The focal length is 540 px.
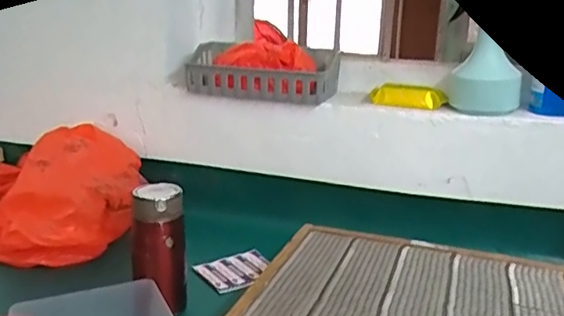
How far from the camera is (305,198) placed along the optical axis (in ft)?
3.029

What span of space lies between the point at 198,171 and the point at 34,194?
26.9 centimetres

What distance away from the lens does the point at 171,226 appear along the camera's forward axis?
654mm

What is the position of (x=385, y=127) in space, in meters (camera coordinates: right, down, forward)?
(0.165, -0.050, 0.870)

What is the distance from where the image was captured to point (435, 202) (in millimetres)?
888

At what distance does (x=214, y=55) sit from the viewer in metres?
1.014

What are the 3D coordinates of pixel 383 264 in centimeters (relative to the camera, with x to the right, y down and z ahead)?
(12.4, 13.0, 66.2)

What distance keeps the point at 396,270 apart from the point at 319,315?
14.5cm

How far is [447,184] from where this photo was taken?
86.9 centimetres

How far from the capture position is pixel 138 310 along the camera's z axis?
2.133 ft

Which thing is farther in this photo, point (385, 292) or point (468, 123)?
point (468, 123)

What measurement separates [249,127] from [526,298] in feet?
1.711

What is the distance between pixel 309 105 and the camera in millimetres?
893

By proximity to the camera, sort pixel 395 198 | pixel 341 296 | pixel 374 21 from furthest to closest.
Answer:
pixel 374 21 > pixel 395 198 > pixel 341 296

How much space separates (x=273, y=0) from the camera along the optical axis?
1376 millimetres

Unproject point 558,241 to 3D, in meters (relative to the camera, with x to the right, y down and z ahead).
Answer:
(0.426, 0.129, 0.838)

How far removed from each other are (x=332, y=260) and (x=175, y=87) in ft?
1.663

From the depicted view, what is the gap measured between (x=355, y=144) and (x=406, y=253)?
9.54 inches

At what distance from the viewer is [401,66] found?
962 millimetres

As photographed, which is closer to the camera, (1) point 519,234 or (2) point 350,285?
(2) point 350,285

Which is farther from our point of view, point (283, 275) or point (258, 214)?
point (258, 214)

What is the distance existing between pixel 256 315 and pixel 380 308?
0.130 meters

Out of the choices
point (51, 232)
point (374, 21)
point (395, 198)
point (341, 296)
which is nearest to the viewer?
point (341, 296)
